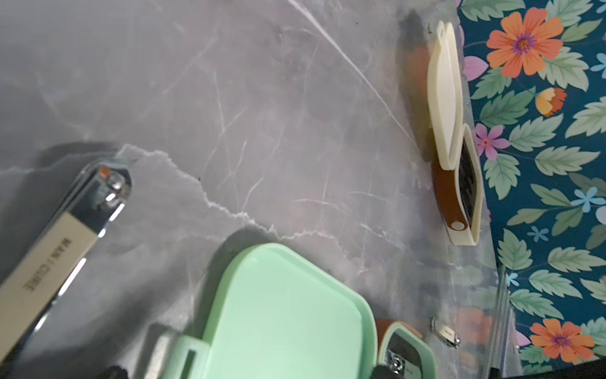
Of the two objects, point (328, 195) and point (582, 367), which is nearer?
point (328, 195)

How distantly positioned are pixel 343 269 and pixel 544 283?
0.63 m

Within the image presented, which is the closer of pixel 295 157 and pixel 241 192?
pixel 241 192

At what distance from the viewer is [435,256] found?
0.34 metres

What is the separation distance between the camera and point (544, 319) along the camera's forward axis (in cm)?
69.3

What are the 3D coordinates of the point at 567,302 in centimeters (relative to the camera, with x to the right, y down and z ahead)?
(45.5, 18.6, 66.3)

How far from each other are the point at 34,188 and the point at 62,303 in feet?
0.09

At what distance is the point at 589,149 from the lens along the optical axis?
0.57 meters

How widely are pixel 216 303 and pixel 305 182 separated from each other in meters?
0.07

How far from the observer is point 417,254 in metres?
0.30

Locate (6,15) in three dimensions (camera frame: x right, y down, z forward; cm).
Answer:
(-7.1, -3.9, 7.1)

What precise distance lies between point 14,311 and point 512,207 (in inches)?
28.19

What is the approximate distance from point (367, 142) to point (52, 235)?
191 mm

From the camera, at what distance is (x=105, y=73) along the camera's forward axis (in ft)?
0.29

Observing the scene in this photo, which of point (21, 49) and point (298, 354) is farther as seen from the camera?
point (298, 354)

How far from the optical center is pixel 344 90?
20.9 centimetres

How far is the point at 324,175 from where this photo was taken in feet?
0.60

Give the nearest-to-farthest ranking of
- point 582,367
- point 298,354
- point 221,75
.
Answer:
point 221,75 → point 298,354 → point 582,367

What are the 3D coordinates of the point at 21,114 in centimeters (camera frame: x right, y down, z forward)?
(-6.8, -1.7, 7.2)

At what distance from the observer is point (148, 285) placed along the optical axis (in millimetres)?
96

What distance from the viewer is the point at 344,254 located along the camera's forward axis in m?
0.19

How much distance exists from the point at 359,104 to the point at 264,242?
0.12m

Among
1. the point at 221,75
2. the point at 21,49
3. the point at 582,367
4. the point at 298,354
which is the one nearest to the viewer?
the point at 21,49
